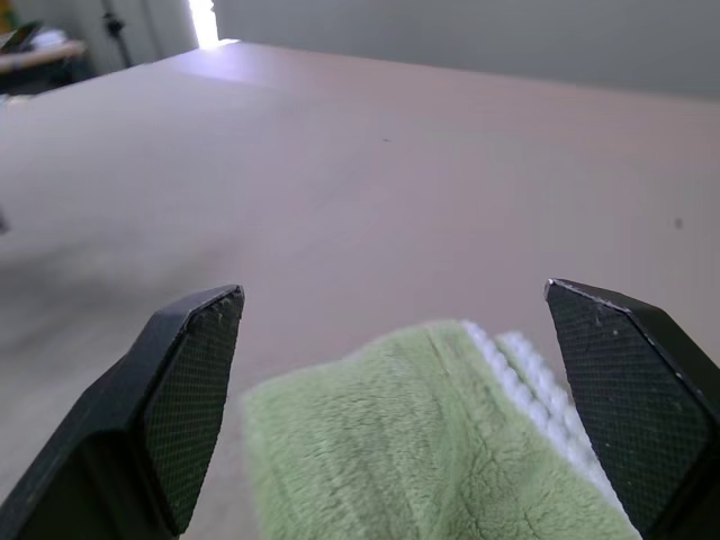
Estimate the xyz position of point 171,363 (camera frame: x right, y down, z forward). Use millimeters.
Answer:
(-27, 14, 66)

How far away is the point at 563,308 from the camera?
0.096 meters

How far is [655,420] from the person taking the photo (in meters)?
0.067

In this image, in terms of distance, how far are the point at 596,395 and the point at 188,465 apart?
0.240 ft

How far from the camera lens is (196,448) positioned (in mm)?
73

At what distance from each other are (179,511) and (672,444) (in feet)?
0.241

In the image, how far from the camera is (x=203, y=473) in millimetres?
77

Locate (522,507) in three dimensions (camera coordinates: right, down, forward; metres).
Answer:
(0.058, 0.082, 0.152)

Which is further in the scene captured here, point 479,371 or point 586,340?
point 479,371

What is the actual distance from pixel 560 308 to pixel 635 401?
0.094 ft

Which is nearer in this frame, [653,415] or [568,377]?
[653,415]

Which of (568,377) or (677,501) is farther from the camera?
(568,377)

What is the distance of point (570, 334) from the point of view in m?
0.092

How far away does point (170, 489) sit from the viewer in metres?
0.064

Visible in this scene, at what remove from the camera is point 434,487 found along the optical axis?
15.8 cm

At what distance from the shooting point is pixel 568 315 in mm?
93

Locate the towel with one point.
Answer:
(439, 449)

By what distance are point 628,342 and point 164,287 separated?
290mm
